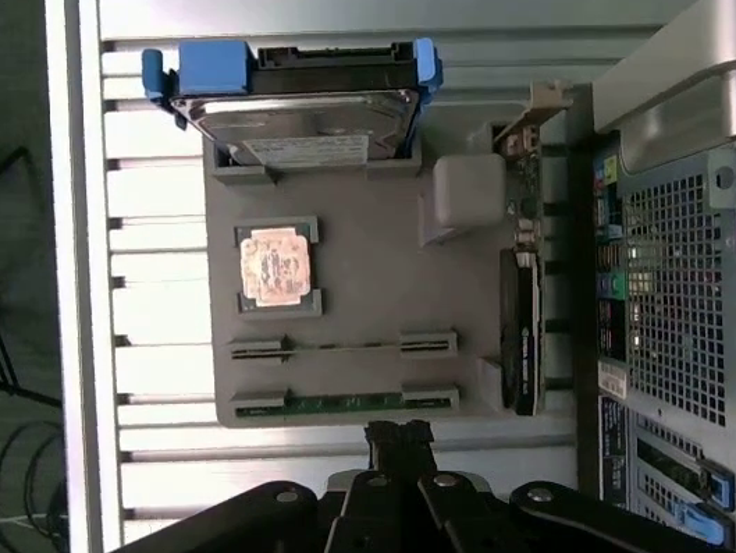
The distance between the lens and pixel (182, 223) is 37.0 centimetres.
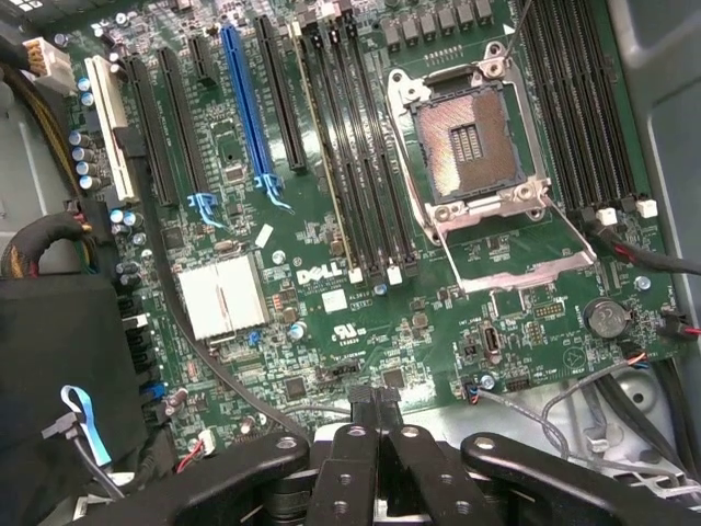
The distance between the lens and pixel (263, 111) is 25.7 centimetres.
